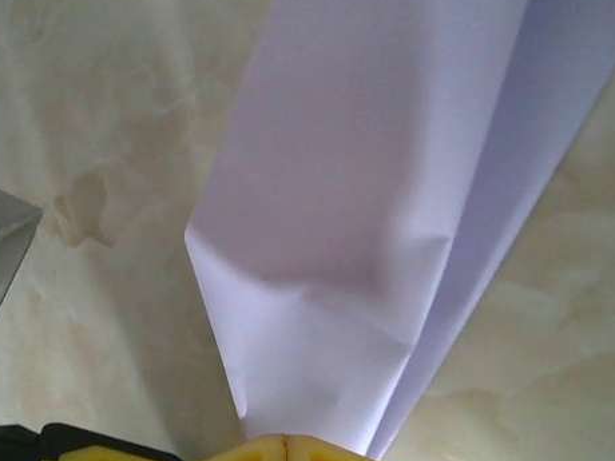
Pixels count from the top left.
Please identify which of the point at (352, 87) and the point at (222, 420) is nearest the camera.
point at (352, 87)
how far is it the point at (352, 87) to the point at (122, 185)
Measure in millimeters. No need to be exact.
93
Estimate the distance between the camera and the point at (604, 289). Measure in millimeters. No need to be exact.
88
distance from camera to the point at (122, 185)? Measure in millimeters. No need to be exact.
175
